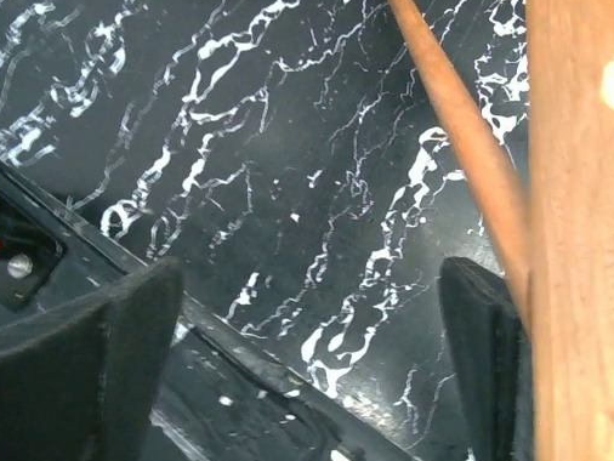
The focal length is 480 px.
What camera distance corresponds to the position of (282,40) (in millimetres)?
412

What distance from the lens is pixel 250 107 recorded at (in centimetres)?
40.6

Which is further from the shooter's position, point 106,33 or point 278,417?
point 106,33

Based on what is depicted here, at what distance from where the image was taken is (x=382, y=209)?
1.188ft

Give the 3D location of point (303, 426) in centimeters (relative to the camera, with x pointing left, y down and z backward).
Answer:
(0.2, 14.0, -34.7)

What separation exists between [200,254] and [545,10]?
0.331 meters

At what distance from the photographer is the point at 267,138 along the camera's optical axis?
1.300 ft

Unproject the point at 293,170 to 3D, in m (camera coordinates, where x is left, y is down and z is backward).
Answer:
(0.011, -0.049, -0.386)

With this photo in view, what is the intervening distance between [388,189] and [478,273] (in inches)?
9.69

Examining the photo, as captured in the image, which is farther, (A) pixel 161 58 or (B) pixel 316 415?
(A) pixel 161 58

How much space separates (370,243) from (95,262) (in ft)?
0.768

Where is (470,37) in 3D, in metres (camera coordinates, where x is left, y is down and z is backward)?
(-0.132, -0.157, -0.372)

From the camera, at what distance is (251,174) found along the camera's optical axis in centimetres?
39.3

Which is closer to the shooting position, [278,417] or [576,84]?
[576,84]

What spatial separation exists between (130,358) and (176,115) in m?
0.344

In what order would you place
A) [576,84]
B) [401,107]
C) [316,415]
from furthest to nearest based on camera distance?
[401,107] > [316,415] > [576,84]

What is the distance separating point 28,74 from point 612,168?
52.9 centimetres

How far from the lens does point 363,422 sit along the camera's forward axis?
338 millimetres

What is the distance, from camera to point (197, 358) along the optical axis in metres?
0.378

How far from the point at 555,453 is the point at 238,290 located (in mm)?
315

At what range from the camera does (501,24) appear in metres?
0.368

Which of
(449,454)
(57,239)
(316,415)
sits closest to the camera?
(449,454)

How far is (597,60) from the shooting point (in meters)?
0.077
